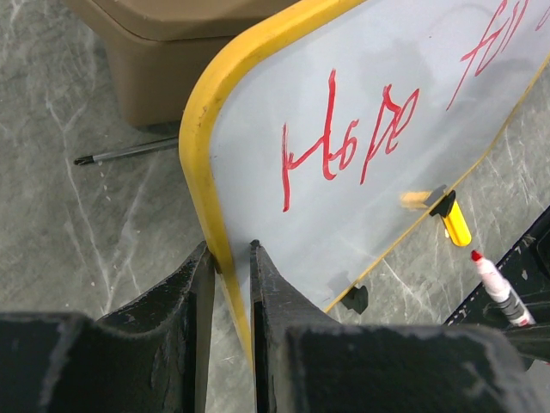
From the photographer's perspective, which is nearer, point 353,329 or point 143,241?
point 353,329

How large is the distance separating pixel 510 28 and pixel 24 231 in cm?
33.5

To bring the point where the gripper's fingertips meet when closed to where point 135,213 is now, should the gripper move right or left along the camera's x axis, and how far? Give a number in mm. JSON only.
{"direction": "left", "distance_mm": 97}

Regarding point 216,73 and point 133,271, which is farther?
point 133,271

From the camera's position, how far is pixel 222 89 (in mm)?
85

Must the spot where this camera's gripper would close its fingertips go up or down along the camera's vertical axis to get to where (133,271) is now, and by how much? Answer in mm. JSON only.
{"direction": "down", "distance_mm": 33}

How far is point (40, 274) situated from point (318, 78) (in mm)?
254

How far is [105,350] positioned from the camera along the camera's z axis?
0.040 m

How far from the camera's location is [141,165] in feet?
0.988

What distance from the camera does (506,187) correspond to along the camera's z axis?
48.2 cm

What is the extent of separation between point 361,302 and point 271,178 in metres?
0.254

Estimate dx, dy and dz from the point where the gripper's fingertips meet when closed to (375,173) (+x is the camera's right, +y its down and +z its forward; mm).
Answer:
(67, -35, 44)

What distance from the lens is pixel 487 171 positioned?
47.2 centimetres

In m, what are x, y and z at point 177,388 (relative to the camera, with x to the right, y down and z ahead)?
(-0.017, 0.032, 0.065)

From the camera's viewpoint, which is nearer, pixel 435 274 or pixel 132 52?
pixel 132 52

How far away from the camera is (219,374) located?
1.004 ft

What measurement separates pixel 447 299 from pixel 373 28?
14.82 inches

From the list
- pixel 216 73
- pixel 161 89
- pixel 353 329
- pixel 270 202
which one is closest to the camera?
pixel 353 329

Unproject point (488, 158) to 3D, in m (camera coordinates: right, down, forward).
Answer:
(0.263, -0.059, 0.475)

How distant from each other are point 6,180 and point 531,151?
59.7 cm

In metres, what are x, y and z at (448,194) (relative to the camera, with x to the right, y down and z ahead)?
(0.181, -0.012, 0.401)

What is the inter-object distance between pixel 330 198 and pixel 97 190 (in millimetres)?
201

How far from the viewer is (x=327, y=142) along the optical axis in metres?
0.136

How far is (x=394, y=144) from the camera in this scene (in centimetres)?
18.6

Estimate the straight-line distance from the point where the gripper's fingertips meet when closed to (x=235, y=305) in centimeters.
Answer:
3.1

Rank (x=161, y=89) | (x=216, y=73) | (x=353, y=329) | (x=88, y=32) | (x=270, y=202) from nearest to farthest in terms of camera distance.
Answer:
(x=353, y=329), (x=216, y=73), (x=270, y=202), (x=161, y=89), (x=88, y=32)

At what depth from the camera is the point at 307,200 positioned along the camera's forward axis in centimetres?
15.4
